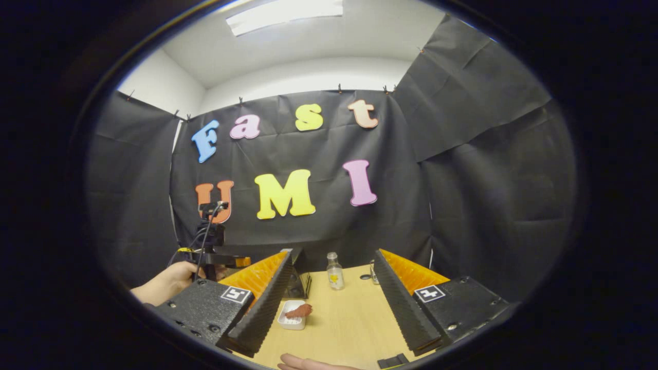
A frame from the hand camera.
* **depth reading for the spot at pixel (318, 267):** 89.2cm
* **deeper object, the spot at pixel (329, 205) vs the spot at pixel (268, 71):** The spot at pixel (268, 71)
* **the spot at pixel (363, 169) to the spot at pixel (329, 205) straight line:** 32.5cm
